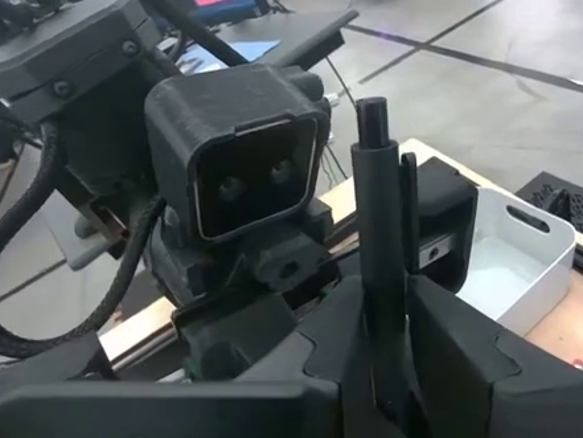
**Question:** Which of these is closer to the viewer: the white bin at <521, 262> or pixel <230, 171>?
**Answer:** pixel <230, 171>

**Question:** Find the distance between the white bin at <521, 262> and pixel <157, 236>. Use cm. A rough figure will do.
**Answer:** roughly 43 centimetres

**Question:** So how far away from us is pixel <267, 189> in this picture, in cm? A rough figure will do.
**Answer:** roughly 15 centimetres

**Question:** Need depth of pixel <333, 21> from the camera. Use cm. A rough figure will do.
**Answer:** roughly 95 centimetres

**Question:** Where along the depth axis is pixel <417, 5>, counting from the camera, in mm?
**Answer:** roughly 3813 millimetres

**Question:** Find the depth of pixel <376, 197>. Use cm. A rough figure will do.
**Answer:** roughly 9 centimetres

